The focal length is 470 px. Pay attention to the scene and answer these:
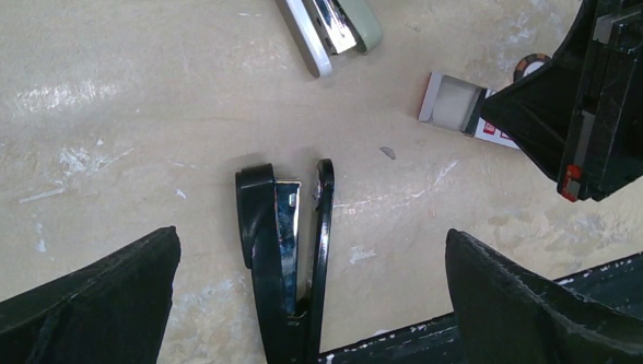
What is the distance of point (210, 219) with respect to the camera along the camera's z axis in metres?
0.322

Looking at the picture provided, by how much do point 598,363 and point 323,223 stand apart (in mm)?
261

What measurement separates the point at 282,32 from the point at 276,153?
3.20 inches

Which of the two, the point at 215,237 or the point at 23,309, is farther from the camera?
the point at 215,237

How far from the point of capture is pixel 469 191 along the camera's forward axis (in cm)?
36.6

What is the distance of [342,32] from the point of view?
0.969ft

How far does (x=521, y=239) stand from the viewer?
386 mm

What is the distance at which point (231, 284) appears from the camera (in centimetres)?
33.4

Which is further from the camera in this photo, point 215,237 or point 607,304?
point 607,304

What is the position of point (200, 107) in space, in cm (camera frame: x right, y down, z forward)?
(-7.8, -4.9, 30.6)

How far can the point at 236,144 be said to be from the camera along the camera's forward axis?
1.038 feet

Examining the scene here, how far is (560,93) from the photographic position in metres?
0.233

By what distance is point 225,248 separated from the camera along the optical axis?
328mm

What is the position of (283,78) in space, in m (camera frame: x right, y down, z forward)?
(-0.025, -0.070, 0.315)

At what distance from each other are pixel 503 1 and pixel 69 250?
1.145 ft

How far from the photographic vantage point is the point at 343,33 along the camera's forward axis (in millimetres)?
296

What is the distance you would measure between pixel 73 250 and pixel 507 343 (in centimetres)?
28.7

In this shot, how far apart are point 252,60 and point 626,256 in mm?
372

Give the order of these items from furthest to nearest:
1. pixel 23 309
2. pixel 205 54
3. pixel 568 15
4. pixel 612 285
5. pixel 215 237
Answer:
pixel 612 285 → pixel 568 15 → pixel 215 237 → pixel 205 54 → pixel 23 309

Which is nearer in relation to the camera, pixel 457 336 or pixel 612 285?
pixel 457 336

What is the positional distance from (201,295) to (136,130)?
0.120 metres

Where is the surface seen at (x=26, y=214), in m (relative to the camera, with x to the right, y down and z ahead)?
(-0.181, 0.020, 0.295)

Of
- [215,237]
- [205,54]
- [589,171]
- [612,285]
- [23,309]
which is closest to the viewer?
[23,309]
